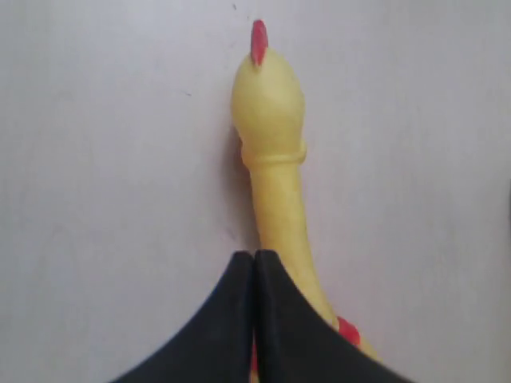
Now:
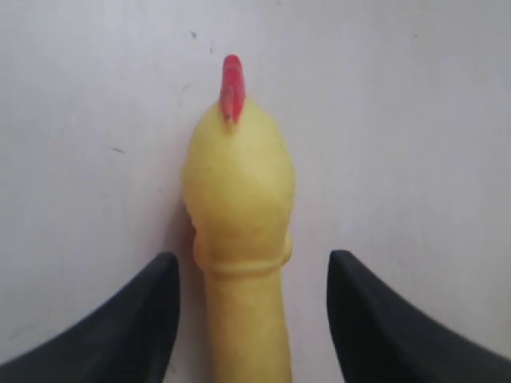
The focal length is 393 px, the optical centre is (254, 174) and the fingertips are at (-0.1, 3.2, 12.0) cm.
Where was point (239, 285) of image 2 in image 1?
[270, 170]
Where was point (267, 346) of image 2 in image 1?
[288, 206]
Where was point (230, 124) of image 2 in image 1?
[256, 66]
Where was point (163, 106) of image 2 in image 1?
[214, 61]
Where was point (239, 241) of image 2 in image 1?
[267, 141]
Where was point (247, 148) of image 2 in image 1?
[268, 81]
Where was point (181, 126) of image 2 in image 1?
[227, 75]
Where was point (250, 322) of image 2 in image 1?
[277, 192]
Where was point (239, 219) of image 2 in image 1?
[266, 127]
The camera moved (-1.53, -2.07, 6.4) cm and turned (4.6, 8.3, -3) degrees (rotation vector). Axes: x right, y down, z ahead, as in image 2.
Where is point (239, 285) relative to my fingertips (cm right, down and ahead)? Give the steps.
Same point in image 1: (270, 170)
Lens distortion: small
With the camera's turn undone = (270, 170) rotated by (-4.6, -8.3, 3) degrees = (212, 201)
Disparity in y = 201 − 285 = -84 px
Pixels from centre = 201 − 174 = 27 px
Depth = (focal length × move down − pixels from centre × move ahead) ÷ disparity = (393 × (-2.07) − 27 × 6.4) ÷ (-84) = (-813.51 − 172.8) ÷ (-84) = -986.31 ÷ (-84) = 11.7 cm
Right of the camera = (x − centre x) × depth ÷ focal length = (239 − 254) × 11.7 ÷ 393 = -0.4 cm
Down from the camera = (y − centre y) × depth ÷ focal length = (285 − 174) × 11.7 ÷ 393 = 3.3 cm
From the fingertips = (right, down, depth) − fingertips = (-0.4, 3.3, 11.7) − (-0.1, 3.2, 12.0) = (-0.3, 0.1, -0.3) cm
Would closing now pinch that exact spot? yes
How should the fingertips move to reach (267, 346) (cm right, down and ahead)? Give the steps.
Same point in image 1: (288, 206)
Lens distortion: small
With the camera's turn undone = (288, 206) rotated by (-4.6, -8.3, 3) degrees = (228, 238)
Disparity in y = 238 − 346 = -108 px
Pixels from centre = 238 − 174 = 64 px
Depth = (focal length × move down − pixels from centre × move ahead) ÷ disparity = (393 × (-2.07) − 64 × 6.4) ÷ (-108) = (-813.51 − 409.6) ÷ (-108) = -1223.11 ÷ (-108) = 11.3 cm
Right of the camera = (x − centre x) × depth ÷ focal length = (267 − 254) × 11.3 ÷ 393 = 0.4 cm
Down from the camera = (y − centre y) × depth ÷ focal length = (346 − 174) × 11.3 ÷ 393 = 4.9 cm
From the fingertips = (right, down, depth) − fingertips = (0.4, 4.9, 11.3) − (-0.1, 3.2, 12.0) = (0.5, 1.7, -0.7) cm
Would closing now pinch that exact spot? maybe
